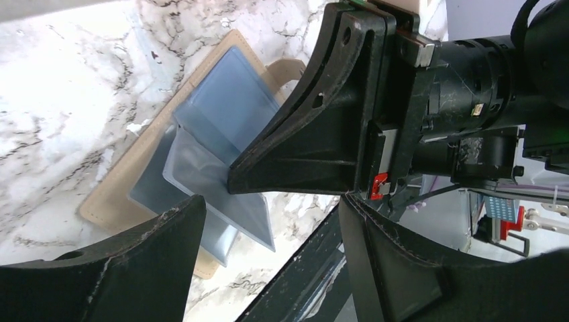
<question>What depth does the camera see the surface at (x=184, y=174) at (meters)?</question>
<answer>Looks like 0.154 meters.</answer>
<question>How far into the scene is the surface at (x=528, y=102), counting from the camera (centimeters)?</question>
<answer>It's 16.2 centimeters away.</answer>
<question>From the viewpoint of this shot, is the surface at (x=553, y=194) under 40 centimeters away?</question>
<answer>No</answer>
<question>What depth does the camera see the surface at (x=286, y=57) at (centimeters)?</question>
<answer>25.8 centimeters, roughly.</answer>
